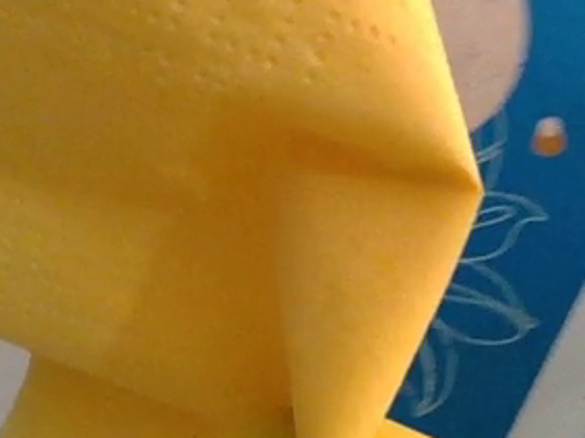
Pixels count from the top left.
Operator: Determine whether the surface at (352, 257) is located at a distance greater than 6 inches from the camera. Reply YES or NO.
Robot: NO.
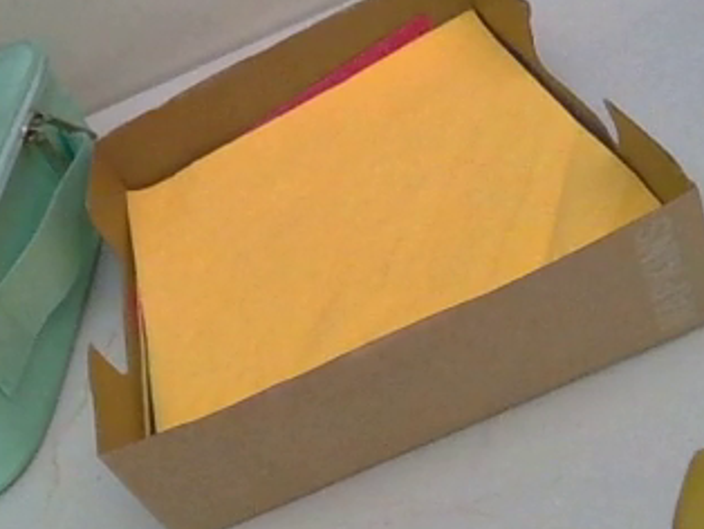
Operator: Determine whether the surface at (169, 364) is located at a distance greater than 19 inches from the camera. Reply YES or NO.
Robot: NO.
